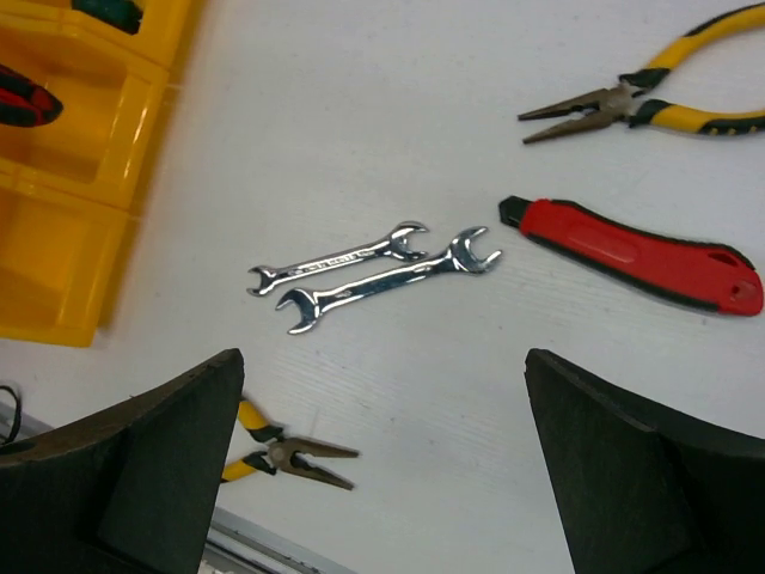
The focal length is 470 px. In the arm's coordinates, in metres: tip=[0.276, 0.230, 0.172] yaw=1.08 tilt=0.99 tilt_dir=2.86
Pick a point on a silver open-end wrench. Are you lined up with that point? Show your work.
Silver open-end wrench: at (395, 245)
Going straight down, the gripper lands at: (466, 353)
Gap right in the picture: about -0.048 m
Gap up in the picture: about 0.077 m
Picture right, in the arm's axes = (cos(yaw), sin(yaw)) = (cos(1.08), sin(1.08)) = (0.471, 0.882)
Picture up, in the arm's axes = (-sin(yaw), cos(yaw)) = (-0.882, 0.471)
Move = gap right * picture right + gap up * picture up = -0.048 * (0.471, 0.882) + 0.077 * (-0.882, 0.471) = (-0.091, -0.006) m
New position = tip + move = (0.276, 0.230) + (-0.091, -0.006) = (0.185, 0.224) m
Length of the move = sqrt((-0.091)^2 + (-0.006)^2) = 0.091 m
Lined up (within 0.02 m)? 0.091 >= 0.02, so no
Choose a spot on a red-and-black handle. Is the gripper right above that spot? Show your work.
Red-and-black handle: at (702, 275)
Going straight down, the gripper lands at: (466, 353)
Gap right in the picture: about 0.139 m
Gap up in the picture: about 0.043 m
Picture right, in the arm's axes = (cos(yaw), sin(yaw)) = (cos(1.08), sin(1.08)) = (0.471, 0.882)
Picture up, in the arm's axes = (-sin(yaw), cos(yaw)) = (-0.882, 0.471)
Move = gap right * picture right + gap up * picture up = 0.139 * (0.471, 0.882) + 0.043 * (-0.882, 0.471) = (0.028, 0.143) m
New position = tip + move = (0.276, 0.230) + (0.028, 0.143) = (0.304, 0.373) m
Length of the move = sqrt(0.028^2 + 0.143^2) = 0.146 m
Lined up (within 0.02 m)? 0.146 >= 0.02, so no
